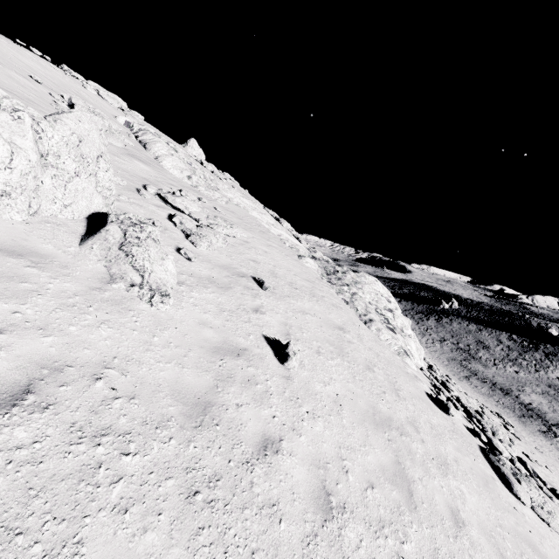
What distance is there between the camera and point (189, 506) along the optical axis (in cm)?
311

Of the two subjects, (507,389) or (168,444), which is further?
(507,389)

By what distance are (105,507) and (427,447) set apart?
24.3 feet

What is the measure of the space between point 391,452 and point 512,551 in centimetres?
296

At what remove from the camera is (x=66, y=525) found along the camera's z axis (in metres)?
2.47

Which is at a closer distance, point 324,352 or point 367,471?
point 367,471

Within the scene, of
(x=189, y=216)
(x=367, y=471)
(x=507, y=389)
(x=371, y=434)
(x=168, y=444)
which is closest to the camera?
(x=168, y=444)

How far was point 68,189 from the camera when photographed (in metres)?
6.52

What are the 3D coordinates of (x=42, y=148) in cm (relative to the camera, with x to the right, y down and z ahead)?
(-502, -277, 592)

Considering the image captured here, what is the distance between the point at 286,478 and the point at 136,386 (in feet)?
8.30

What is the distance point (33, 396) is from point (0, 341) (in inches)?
36.8

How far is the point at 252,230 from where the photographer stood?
16.9 m

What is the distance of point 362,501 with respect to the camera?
4484 millimetres

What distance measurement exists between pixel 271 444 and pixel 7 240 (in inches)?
227

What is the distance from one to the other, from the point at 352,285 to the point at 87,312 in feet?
49.7

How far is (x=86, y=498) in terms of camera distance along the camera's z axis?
270 cm

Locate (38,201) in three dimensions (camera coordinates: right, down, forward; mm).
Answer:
(-5112, -1661, 5938)

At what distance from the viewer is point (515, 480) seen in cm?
871

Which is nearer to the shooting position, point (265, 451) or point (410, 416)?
point (265, 451)

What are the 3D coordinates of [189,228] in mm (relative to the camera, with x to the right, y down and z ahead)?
(-3261, -1861, 10180)

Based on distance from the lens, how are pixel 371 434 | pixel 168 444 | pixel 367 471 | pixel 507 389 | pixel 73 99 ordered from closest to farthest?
1. pixel 168 444
2. pixel 367 471
3. pixel 371 434
4. pixel 73 99
5. pixel 507 389

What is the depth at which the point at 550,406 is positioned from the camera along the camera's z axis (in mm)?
38344

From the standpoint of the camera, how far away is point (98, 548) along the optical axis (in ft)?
8.05
